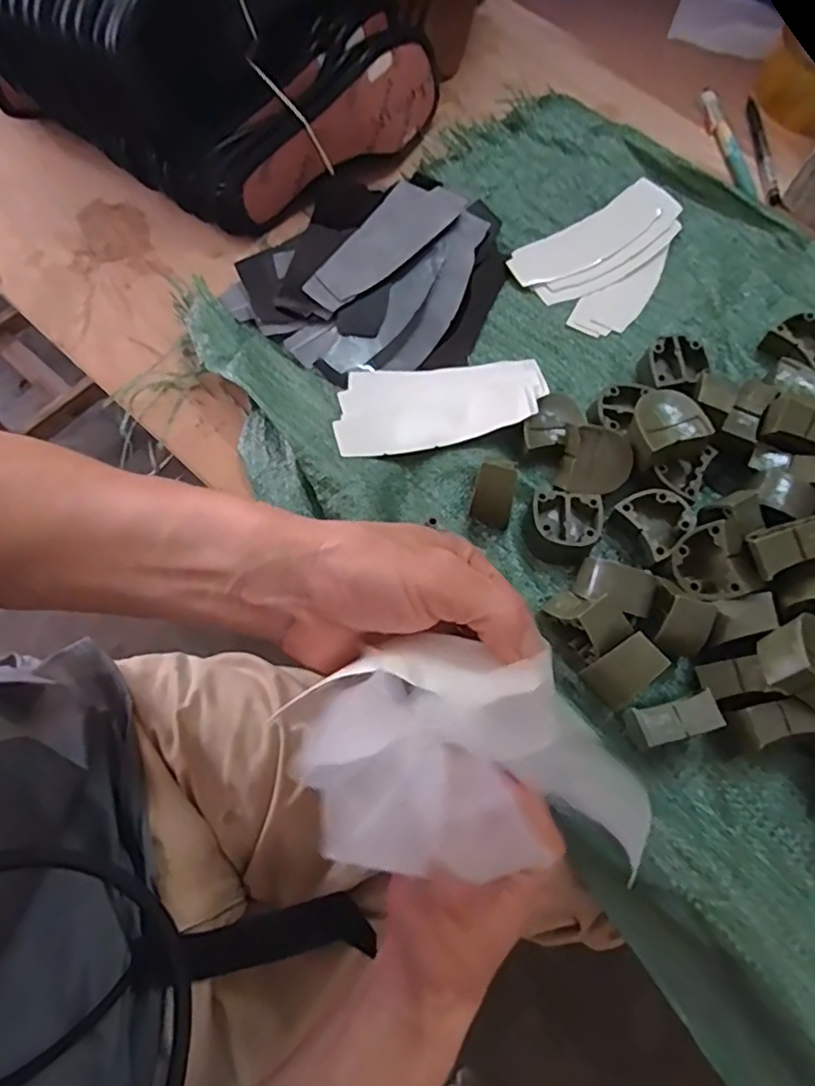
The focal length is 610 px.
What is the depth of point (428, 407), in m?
0.409
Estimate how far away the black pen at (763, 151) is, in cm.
53.6
